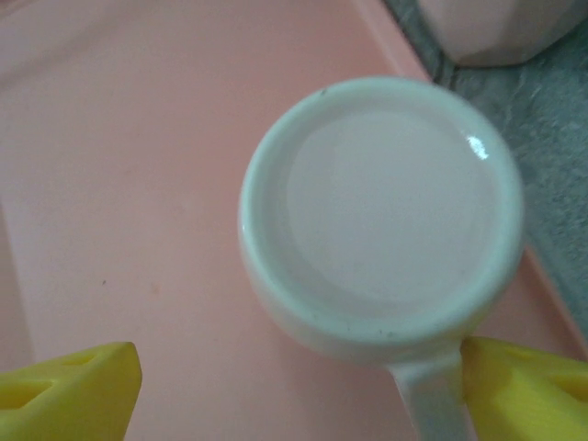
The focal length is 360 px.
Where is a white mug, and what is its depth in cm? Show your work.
Pixel: (380, 206)
Edges: (341, 358), (421, 82)
Span in the image = sqrt((421 - 341)^2 + (358 - 82)^2) = 287 px
True span: about 5.6 cm
Depth = focal length * true span / span in the image = 360 * 5.6 / 287 = 7.0 cm
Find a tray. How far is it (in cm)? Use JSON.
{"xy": [140, 105], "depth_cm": 20.2}
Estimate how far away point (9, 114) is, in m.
0.216
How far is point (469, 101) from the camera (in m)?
0.175
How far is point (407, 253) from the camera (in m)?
0.065
